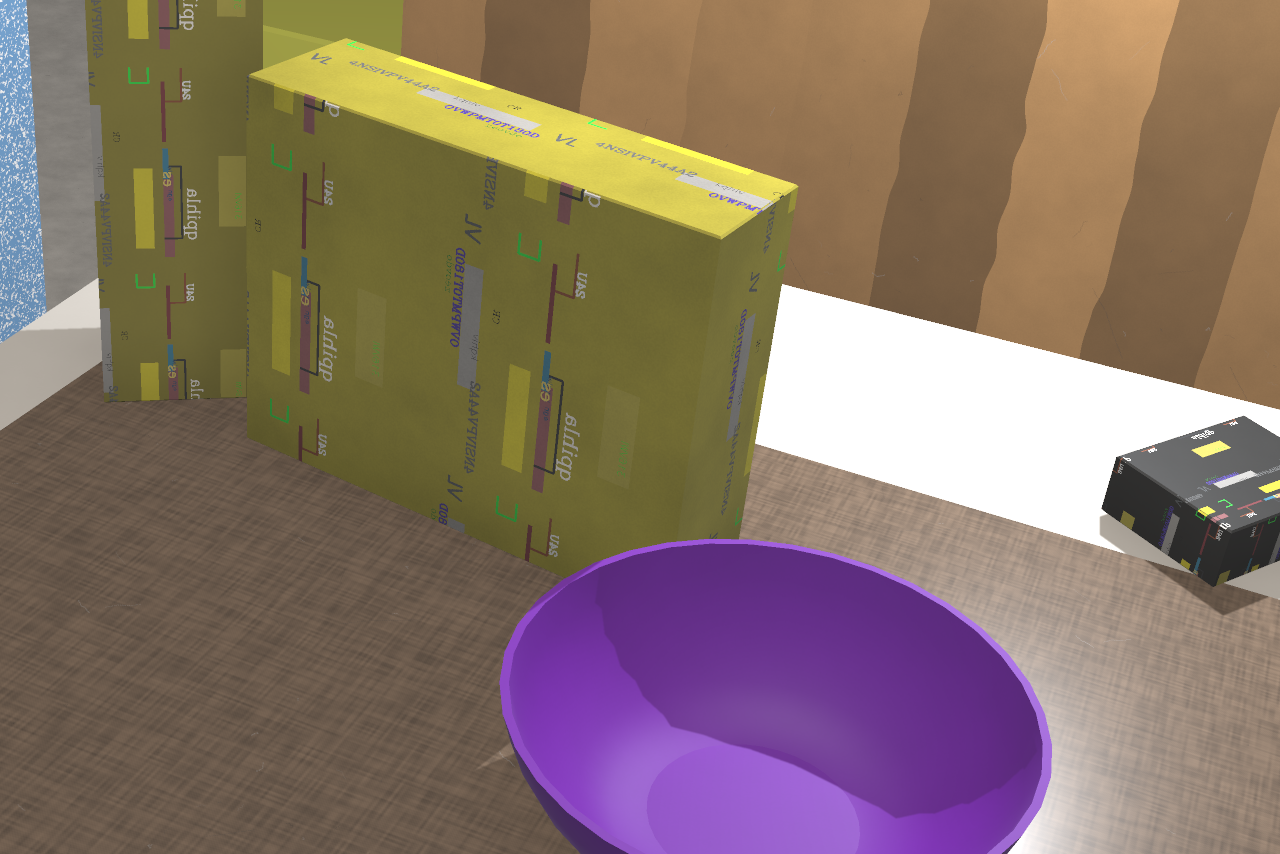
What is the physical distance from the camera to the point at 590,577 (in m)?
0.630

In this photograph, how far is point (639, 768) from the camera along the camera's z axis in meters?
0.621

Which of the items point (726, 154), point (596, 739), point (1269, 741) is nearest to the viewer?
point (596, 739)

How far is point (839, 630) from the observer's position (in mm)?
656

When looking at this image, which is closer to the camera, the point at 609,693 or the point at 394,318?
the point at 609,693

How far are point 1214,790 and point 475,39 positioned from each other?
2.368 ft

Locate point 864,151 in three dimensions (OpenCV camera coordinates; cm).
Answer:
(14.0, -17.1, 112.4)

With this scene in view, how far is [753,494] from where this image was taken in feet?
2.583

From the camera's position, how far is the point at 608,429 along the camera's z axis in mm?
676

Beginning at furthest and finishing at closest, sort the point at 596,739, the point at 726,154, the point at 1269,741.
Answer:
1. the point at 726,154
2. the point at 1269,741
3. the point at 596,739

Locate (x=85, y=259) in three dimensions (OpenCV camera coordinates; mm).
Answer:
(-853, -258, 2780)

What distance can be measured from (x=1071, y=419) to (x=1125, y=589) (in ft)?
0.473

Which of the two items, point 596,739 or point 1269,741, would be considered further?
point 1269,741

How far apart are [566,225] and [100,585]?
0.224m

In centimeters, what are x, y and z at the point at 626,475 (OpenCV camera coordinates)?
(-0.5, 1.8, 68.0)

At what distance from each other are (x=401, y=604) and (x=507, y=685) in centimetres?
13.1

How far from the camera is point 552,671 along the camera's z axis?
0.614 meters

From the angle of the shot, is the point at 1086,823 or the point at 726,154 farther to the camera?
the point at 726,154

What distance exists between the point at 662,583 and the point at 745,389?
0.285 feet

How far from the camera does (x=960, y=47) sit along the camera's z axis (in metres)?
1.074

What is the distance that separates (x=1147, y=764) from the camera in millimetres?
661

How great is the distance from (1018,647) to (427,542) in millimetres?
239

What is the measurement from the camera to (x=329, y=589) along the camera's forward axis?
2.283 ft
